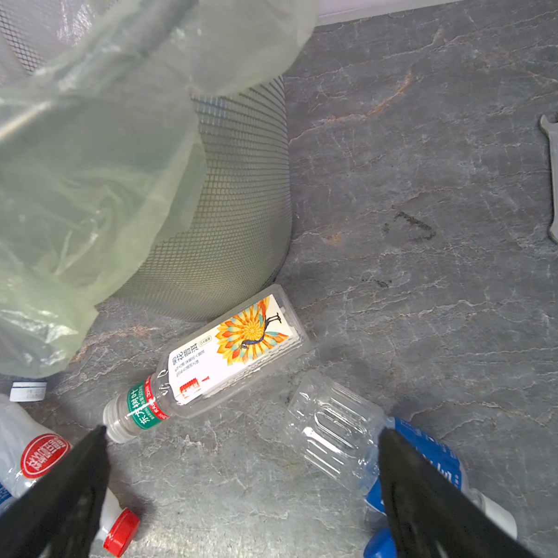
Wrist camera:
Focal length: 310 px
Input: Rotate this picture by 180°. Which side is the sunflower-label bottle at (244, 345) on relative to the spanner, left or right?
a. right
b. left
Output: a. right
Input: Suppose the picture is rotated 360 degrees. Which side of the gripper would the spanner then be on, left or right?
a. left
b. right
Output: b. right
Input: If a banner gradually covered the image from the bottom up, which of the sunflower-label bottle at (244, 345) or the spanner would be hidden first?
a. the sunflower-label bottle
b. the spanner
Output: a. the sunflower-label bottle
